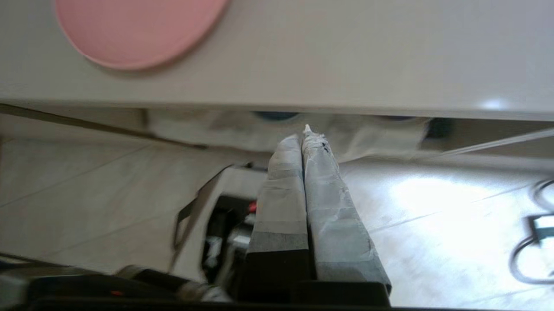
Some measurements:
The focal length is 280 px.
measured depth of the point at (505, 20) (centimetres): 21.3
measured depth of the point at (31, 42) (centimetres): 31.6
measured depth of the point at (412, 150) (centimetres): 68.3
measured depth of the point at (430, 35) (centimetres): 22.4
